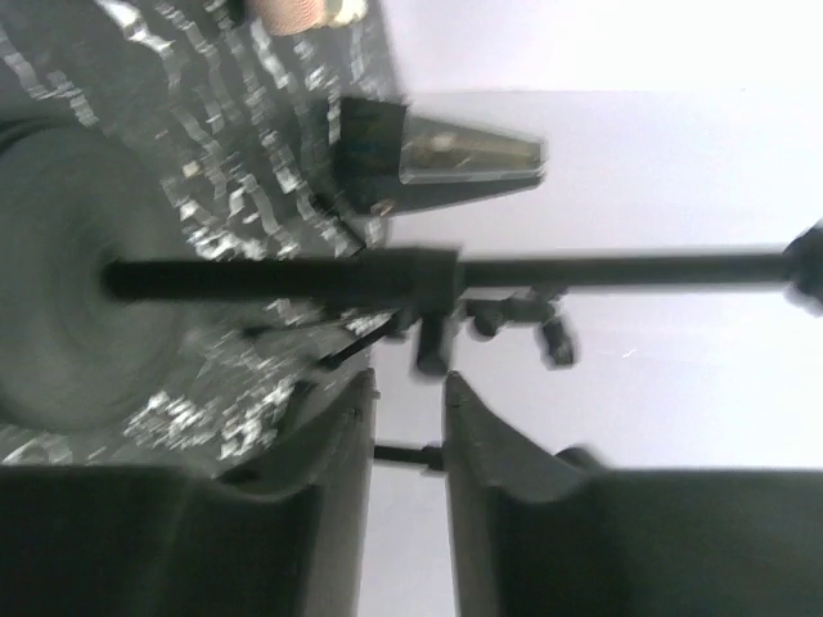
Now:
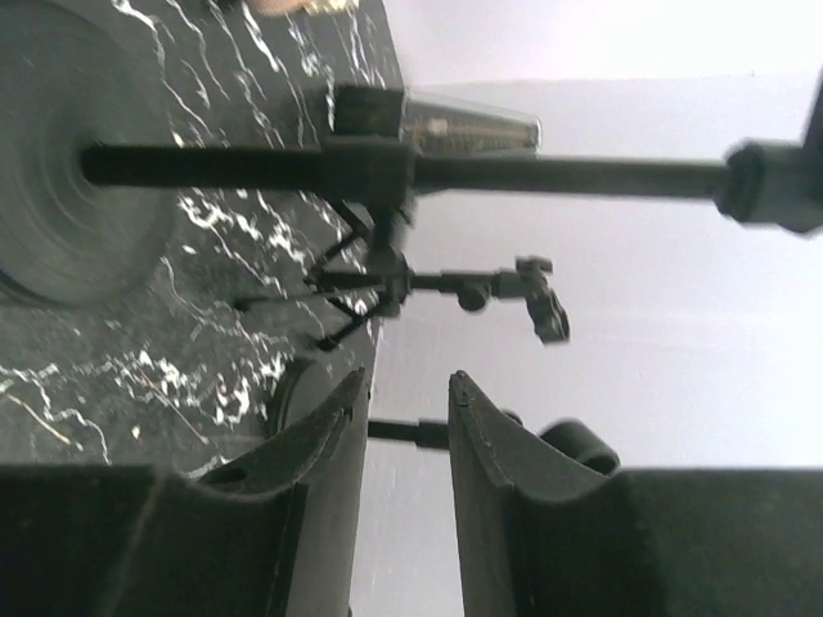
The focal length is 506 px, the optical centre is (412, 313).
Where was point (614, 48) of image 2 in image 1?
[612, 60]
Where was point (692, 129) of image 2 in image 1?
[687, 143]
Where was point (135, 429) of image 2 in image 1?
hidden
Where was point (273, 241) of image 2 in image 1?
hidden
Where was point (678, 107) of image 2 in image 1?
[674, 120]
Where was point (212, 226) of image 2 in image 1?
[219, 257]
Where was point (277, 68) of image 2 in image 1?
[281, 86]
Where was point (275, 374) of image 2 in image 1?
[277, 402]
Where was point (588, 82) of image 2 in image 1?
[585, 93]
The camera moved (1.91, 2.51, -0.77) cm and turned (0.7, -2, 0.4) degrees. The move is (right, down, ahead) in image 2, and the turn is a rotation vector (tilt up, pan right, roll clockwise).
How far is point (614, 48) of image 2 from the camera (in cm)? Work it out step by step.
Same point in image 1: (612, 60)
Lens distortion: small
Without the rotation = (612, 60) rotated by (-0.7, 2, -0.4) degrees = (630, 63)
Shift in x = 630 - 614 = 16 px
Pixels from centre = 630 - 412 = 218 px
Depth = (focal length × move right - pixels from centre × move ahead) / shift = (506 × 1.91 - 218 × (-0.77)) / 16 = (966.46 - (-167.86)) / 16 = 1134.32 / 16 = 70.9 cm
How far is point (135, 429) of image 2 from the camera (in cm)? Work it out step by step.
Same point in image 1: hidden, so can't triangulate
Depth by eye ≈ 25.0 cm
